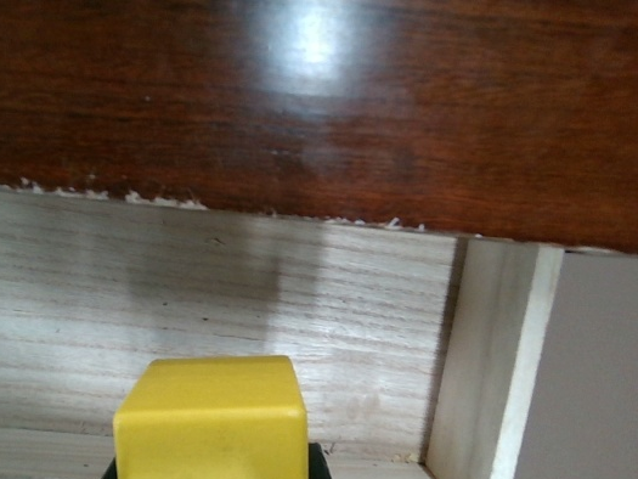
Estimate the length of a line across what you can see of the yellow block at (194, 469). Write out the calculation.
Actual size ≈ 4.9 cm
Edges: (118, 473), (306, 465)
Size in pixels = sqrt((306 - 118)^2 + (473 - 465)^2) = 188 px
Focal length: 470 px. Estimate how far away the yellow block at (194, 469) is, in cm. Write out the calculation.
Depth = focal length * actual size / size in pixels = 470 * 4.9 / 188 = 12.2 cm
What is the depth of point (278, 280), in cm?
21.7
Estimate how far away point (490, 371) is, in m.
0.188
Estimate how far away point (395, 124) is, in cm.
12.4
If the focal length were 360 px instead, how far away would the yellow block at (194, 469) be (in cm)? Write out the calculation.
Depth = focal length * actual size / size in pixels = 360 * 4.9 / 188 = 9.4 cm
